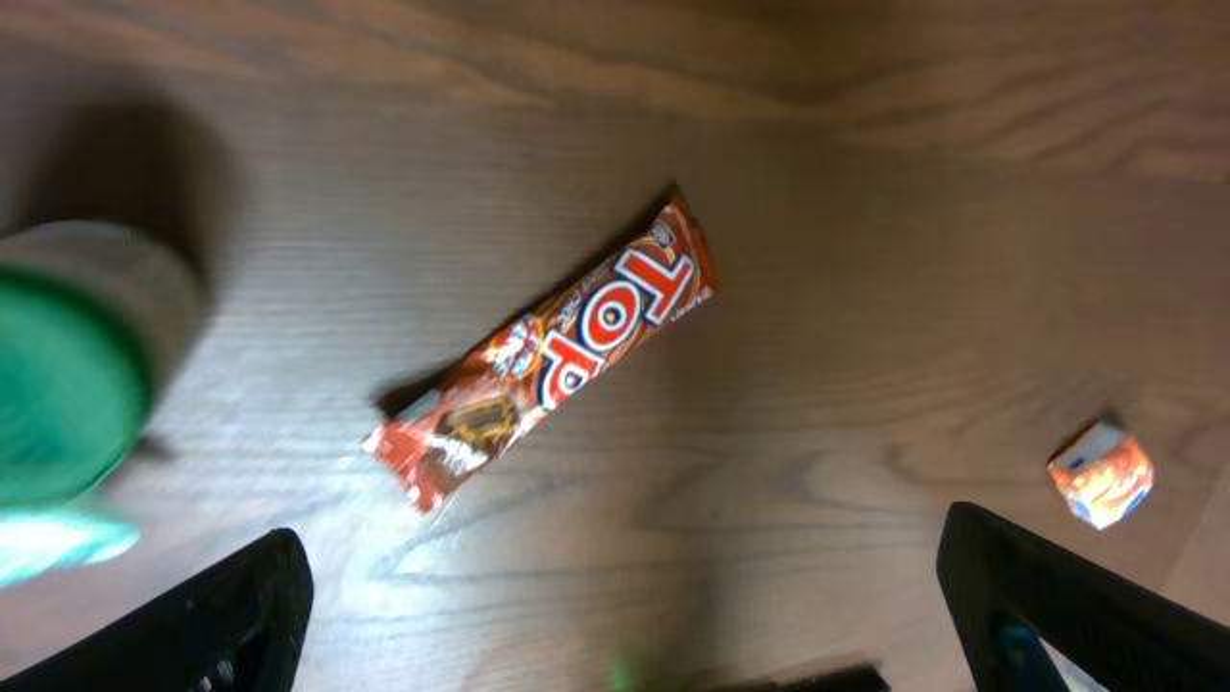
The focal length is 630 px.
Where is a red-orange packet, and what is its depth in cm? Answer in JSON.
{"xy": [527, 368], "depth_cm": 27.6}
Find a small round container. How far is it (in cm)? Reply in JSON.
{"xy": [100, 295], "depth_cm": 16.8}
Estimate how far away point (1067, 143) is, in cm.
35.7
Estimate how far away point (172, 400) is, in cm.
24.7
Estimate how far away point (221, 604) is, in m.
0.07
